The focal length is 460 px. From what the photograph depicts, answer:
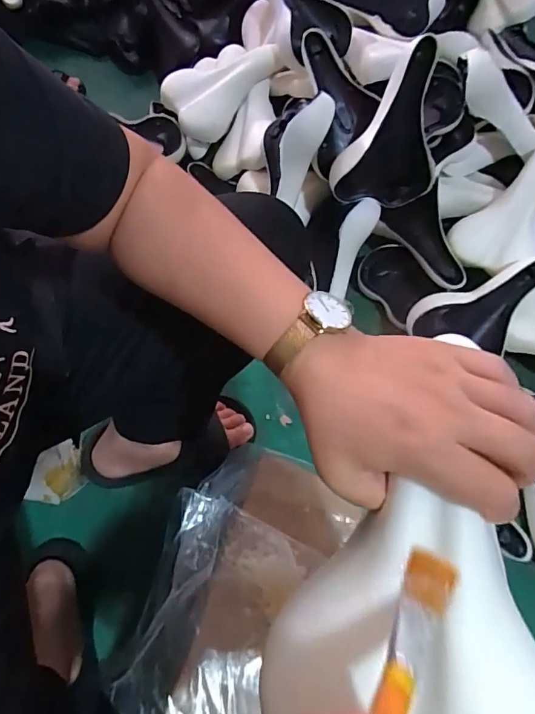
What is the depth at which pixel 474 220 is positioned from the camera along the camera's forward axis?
86.0 centimetres

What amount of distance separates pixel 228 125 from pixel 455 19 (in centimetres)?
62.4

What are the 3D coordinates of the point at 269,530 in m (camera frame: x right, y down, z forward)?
(-0.003, 0.165, 0.489)

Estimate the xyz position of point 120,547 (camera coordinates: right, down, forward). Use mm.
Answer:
(-215, 265, 689)

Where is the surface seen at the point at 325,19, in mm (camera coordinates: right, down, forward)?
(114, -659, 818)

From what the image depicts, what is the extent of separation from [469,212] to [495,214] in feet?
0.237

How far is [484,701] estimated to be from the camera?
273 millimetres

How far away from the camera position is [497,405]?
26.7cm

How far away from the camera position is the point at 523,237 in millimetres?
805

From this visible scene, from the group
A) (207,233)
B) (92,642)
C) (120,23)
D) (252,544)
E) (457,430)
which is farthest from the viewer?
(120,23)

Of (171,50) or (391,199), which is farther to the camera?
(171,50)

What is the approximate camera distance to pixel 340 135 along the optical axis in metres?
0.780

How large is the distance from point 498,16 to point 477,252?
0.620 meters

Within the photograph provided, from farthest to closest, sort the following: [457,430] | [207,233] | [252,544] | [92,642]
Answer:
1. [92,642]
2. [252,544]
3. [207,233]
4. [457,430]

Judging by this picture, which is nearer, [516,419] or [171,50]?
[516,419]

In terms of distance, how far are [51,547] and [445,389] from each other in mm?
625

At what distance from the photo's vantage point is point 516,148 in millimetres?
880

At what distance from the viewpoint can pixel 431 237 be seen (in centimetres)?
87.9

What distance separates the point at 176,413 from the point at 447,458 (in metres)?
0.339

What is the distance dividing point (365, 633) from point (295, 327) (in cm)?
16.6

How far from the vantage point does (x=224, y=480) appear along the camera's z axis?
0.503 m

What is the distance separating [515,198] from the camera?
0.815 metres

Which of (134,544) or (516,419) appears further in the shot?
(134,544)
